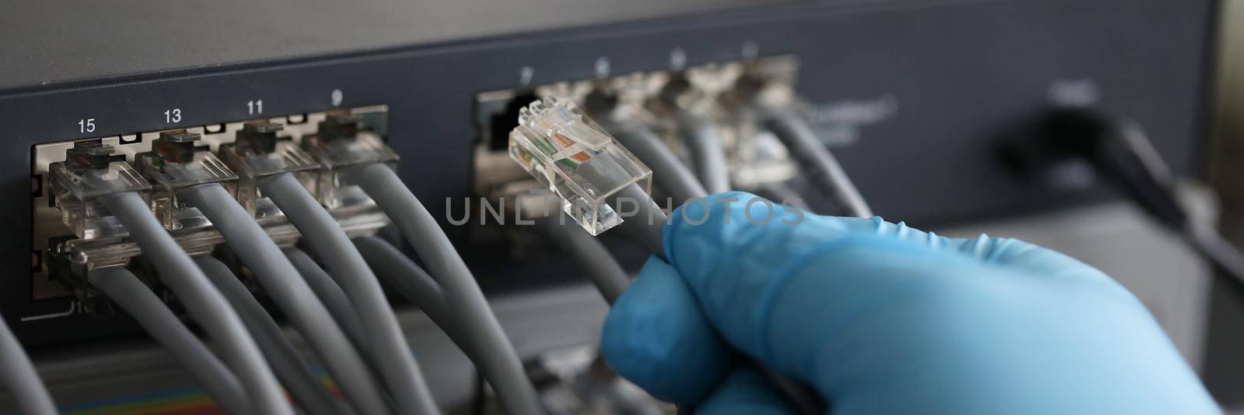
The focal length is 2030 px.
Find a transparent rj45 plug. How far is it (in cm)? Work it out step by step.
Position in the image: (575, 161)
Edge pixels: (520, 110), (621, 217)
Size in pixels = sqrt((621 - 520)^2 + (217 - 110)^2) = 147 px
True size: about 2.0 cm
Depth = focal length * true size / size in pixels = 2030 * 2.0 / 147 = 27.6 cm
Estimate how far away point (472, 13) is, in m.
0.309
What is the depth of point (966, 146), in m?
0.352
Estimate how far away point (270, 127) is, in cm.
28.4
